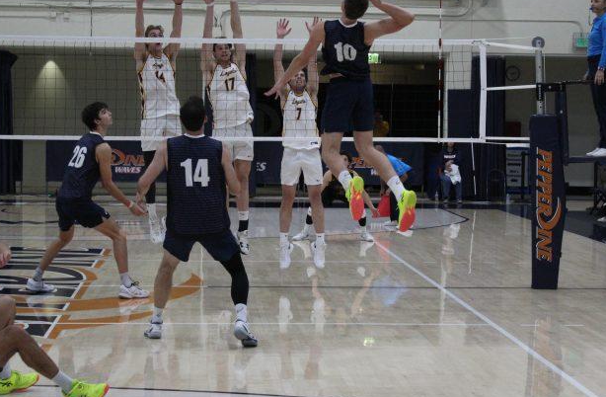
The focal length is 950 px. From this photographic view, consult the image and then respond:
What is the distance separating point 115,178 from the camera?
736 inches

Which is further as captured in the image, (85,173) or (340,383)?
(85,173)

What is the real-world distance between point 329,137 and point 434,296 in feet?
6.59

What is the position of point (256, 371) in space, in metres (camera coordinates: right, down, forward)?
(-0.27, 1.01, 5.56)

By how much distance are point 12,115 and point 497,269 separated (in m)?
12.2

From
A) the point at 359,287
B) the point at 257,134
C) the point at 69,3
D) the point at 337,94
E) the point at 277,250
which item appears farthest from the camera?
the point at 257,134

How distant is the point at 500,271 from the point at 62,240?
4.42 meters

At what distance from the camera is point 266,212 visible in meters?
16.0

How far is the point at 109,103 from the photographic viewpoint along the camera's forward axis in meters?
21.1

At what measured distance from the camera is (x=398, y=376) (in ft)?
18.0

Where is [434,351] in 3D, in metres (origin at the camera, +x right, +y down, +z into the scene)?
(0.85, 0.99, 6.13)

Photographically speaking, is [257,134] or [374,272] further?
[257,134]

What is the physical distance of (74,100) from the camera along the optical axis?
2102 cm

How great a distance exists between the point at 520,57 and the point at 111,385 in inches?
665

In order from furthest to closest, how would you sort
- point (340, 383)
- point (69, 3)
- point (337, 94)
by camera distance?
point (69, 3) → point (337, 94) → point (340, 383)

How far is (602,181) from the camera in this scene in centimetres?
1763

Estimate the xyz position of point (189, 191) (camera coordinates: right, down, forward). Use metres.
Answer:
(-0.72, -0.05, 6.01)

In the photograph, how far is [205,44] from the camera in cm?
910

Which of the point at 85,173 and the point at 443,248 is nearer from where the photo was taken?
the point at 85,173

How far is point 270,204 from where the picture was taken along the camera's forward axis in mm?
17849

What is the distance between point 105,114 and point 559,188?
3.92m

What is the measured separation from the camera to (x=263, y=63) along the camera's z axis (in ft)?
73.9

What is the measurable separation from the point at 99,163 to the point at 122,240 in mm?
680
